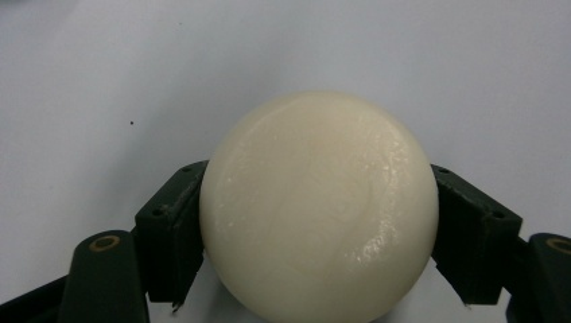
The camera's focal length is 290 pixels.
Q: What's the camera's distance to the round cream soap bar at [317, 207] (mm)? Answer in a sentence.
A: Measured from the camera, the round cream soap bar at [317, 207] is 69 mm away.
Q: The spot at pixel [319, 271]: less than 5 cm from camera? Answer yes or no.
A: No.
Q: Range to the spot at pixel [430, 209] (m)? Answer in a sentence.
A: In this image, the depth of the spot at pixel [430, 209] is roughly 0.071 m.
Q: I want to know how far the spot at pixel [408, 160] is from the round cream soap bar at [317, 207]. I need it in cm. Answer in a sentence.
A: A straight line from the spot at pixel [408, 160] to the round cream soap bar at [317, 207] would be 2.6 cm long.
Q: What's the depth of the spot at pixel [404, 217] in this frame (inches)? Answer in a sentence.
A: In camera coordinates, the spot at pixel [404, 217] has a depth of 2.7 in.
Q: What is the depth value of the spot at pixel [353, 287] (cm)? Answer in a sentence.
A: The distance between the lens and the spot at pixel [353, 287] is 6.6 cm.
